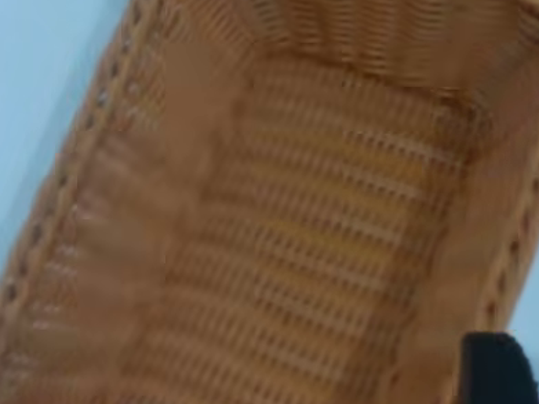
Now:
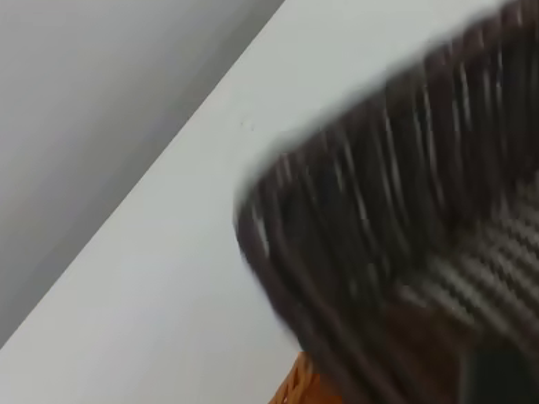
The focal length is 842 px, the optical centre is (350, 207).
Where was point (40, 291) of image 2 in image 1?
out of view
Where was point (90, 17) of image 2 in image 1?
out of view
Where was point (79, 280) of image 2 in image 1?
out of view
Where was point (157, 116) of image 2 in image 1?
out of view
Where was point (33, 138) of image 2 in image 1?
out of view
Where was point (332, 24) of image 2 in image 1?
out of view
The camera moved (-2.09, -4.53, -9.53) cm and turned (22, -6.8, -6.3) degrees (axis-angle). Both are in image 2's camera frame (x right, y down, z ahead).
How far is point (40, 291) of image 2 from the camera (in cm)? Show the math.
In image 1: out of view, so can't triangulate
Depth ≈ 77.9 cm
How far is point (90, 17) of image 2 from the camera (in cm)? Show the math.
In image 1: out of view, so can't triangulate
Depth ≈ 73.4 cm
